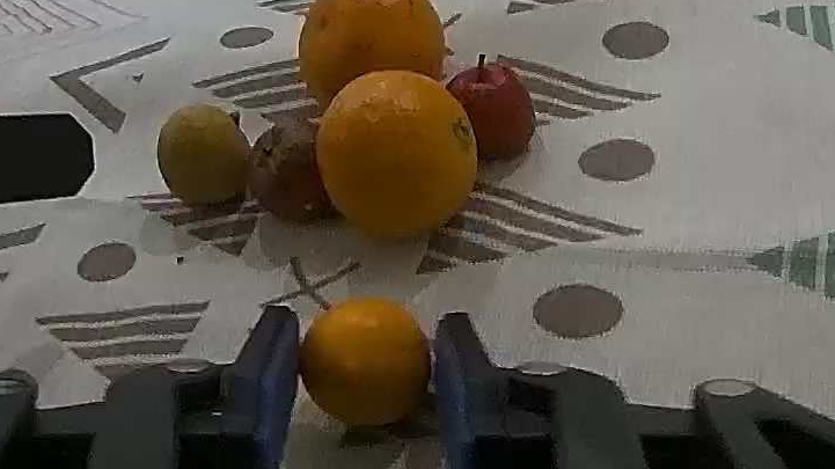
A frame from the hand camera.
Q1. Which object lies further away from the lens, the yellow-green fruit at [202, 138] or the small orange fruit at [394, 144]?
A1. yellow-green fruit

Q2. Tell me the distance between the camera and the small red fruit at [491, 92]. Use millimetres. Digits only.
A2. 216

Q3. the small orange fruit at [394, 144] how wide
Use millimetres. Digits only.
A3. 36

